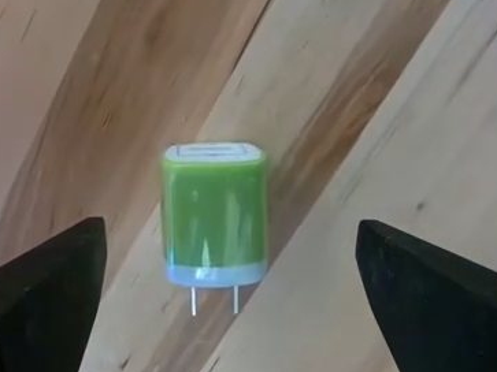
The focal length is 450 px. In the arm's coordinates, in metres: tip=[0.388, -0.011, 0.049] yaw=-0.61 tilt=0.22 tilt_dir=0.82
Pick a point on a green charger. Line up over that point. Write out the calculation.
Green charger: at (215, 226)
Going straight down, the gripper lands at: (228, 240)
Gap right in the picture ≈ -0.004 m
Gap up in the picture ≈ 0.004 m
Picture right, in the arm's axes = (cos(yaw), sin(yaw)) = (cos(-0.61), sin(-0.61)) = (0.820, -0.573)
Picture up, in the arm's axes = (-sin(yaw), cos(yaw)) = (0.573, 0.820)
Move = gap right * picture right + gap up * picture up = -0.004 * (0.820, -0.573) + 0.004 * (0.573, 0.820) = (-0.001, 0.006) m
New position = tip + move = (0.388, -0.011) + (-0.001, 0.006) = (0.387, -0.005) m
Length of the move = sqrt((-0.001)^2 + 0.006^2) = 0.006 m
Lined up before moving (within 0.02 m)? 0.006 < 0.02, so yes
